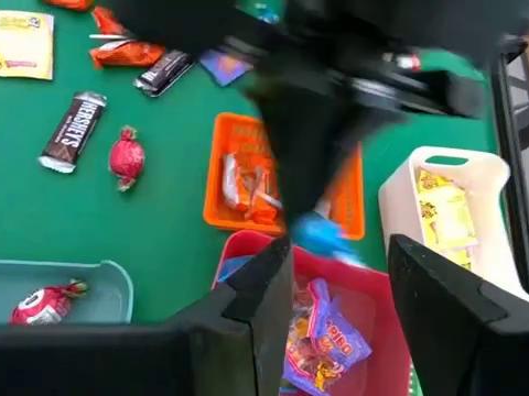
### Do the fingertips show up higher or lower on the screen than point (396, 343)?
In the photo, the fingertips appear higher than point (396, 343).

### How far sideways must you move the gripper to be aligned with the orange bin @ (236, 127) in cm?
Looks like 7.9 cm to the left.

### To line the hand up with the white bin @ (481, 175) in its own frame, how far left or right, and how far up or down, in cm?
Shift 19.8 cm to the right and 6.9 cm down.

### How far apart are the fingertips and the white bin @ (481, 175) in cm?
37.5 cm in a straight line.

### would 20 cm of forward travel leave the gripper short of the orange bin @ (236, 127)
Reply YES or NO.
YES

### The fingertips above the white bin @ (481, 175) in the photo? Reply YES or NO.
NO.

